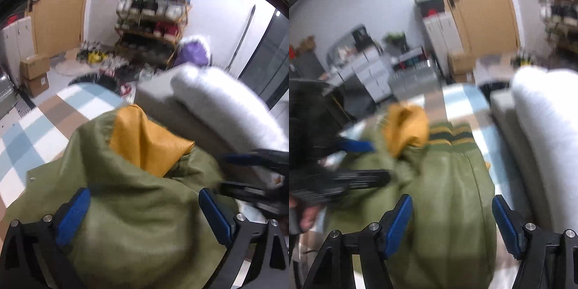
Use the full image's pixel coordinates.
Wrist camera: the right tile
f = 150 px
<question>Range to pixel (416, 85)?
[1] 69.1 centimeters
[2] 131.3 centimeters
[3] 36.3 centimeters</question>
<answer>[2]</answer>
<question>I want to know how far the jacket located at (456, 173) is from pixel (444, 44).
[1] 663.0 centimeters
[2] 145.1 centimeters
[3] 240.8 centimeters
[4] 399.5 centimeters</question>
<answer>[2]</answer>
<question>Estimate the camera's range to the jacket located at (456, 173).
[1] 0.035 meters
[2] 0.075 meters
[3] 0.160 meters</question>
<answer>[3]</answer>
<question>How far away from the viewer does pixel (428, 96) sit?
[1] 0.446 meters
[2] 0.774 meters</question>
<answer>[1]</answer>
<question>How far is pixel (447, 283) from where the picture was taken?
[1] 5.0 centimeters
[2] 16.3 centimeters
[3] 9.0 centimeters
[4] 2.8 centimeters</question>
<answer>[3]</answer>
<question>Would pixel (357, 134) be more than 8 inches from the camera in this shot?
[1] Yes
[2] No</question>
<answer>[1]</answer>
